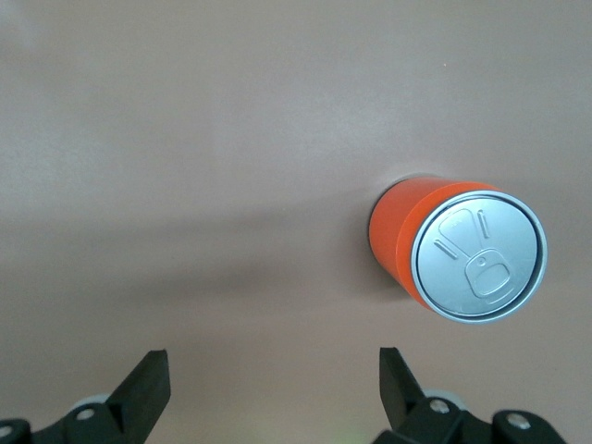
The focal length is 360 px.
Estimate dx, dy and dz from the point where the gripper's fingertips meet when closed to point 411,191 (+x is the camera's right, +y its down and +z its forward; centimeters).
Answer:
(17.4, -10.7, 35.5)

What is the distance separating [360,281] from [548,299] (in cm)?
35.0

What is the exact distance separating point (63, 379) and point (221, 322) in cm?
32.7

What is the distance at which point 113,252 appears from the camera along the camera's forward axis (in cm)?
63.4

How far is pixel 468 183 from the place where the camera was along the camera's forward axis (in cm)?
44.5

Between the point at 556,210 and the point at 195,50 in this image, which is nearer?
the point at 195,50

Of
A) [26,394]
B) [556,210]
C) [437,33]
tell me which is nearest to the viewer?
[437,33]

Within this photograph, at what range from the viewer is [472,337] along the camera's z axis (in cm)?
66.3

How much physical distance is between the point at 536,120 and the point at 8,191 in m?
0.91

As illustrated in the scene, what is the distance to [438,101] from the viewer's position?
1.948ft

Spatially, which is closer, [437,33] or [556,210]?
[437,33]

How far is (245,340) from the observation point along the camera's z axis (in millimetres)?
662

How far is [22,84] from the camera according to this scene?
1.926 feet

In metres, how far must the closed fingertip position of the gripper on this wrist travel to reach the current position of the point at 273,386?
0.57

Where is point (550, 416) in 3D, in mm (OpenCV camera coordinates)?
(490, 376, 689)

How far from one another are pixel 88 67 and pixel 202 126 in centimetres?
20.7

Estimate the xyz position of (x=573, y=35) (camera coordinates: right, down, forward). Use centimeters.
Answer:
(44.8, -30.5, 57.8)

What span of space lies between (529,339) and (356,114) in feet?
1.73

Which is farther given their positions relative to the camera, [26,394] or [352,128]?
[26,394]

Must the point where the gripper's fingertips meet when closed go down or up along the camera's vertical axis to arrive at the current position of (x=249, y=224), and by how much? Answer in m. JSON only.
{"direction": "up", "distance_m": 0.058}

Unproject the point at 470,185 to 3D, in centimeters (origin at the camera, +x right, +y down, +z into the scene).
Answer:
(21.1, -4.7, 43.6)

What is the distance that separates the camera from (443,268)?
43.1 cm

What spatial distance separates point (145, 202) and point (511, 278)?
568 millimetres

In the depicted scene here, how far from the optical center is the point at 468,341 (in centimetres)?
66.4

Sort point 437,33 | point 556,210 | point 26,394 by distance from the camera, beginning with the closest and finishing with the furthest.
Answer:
point 437,33, point 556,210, point 26,394

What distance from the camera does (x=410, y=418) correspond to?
0.327 ft

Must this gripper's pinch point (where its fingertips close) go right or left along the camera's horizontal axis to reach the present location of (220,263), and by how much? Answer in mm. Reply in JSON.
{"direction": "left", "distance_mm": 127}
